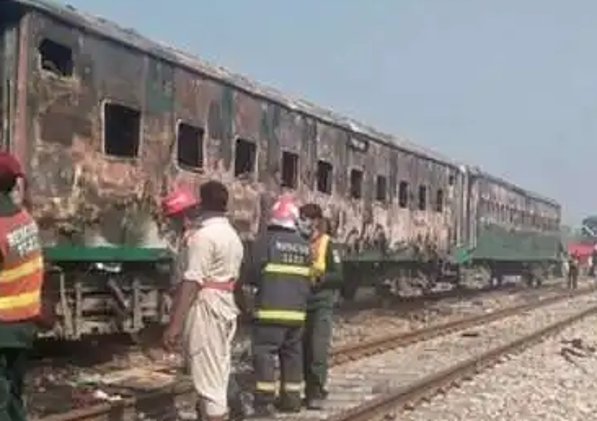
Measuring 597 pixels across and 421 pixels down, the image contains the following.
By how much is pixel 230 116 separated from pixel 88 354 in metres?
3.32

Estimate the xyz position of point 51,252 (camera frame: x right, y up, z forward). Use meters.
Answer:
(-2.10, -0.35, 10.05)

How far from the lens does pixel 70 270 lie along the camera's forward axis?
1065cm

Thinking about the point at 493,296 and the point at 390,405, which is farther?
the point at 493,296

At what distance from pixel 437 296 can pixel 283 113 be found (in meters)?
14.2

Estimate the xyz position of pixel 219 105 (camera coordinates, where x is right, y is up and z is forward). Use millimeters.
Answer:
(-914, 1216, 13694)

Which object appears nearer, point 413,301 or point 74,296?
point 74,296

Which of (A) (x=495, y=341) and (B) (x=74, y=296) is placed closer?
(B) (x=74, y=296)

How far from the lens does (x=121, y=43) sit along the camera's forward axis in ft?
37.1

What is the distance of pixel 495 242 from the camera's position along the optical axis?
105 ft

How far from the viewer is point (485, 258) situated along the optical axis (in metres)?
31.1

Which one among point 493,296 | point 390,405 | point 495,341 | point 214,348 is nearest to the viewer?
point 214,348

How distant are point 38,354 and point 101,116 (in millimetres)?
2828

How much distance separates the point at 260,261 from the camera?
905cm

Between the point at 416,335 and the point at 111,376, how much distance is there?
6.36m

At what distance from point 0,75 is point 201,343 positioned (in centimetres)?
357

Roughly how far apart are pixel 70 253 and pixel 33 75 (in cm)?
159

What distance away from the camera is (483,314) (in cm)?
2266

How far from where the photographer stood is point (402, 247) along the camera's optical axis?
22.1m

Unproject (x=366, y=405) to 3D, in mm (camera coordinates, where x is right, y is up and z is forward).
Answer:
(544, -1566, 9424)

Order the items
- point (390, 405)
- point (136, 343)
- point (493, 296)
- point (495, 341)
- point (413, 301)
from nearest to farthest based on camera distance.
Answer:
point (390, 405) → point (136, 343) → point (495, 341) → point (413, 301) → point (493, 296)

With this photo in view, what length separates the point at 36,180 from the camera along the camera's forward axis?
32.1 ft

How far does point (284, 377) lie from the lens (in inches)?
373
